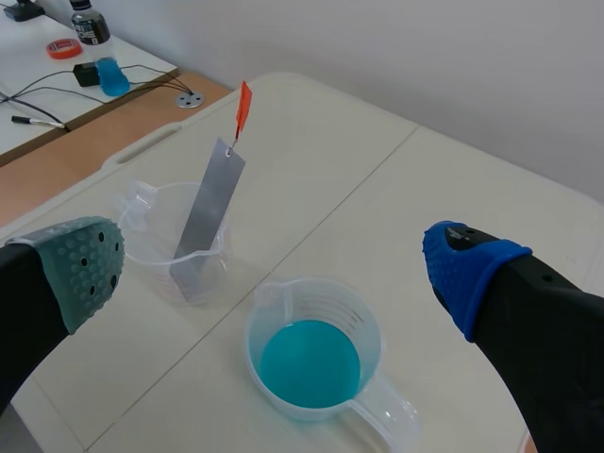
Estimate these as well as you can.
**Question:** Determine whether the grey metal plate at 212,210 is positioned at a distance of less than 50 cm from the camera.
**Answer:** Yes.

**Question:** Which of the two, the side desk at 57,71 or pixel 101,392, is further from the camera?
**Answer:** The side desk at 57,71.

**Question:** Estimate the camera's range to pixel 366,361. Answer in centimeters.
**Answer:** About 27.3 cm.

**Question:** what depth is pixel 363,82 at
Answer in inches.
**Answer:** About 28.4 in.

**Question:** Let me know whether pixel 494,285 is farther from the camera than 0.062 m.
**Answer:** Yes.

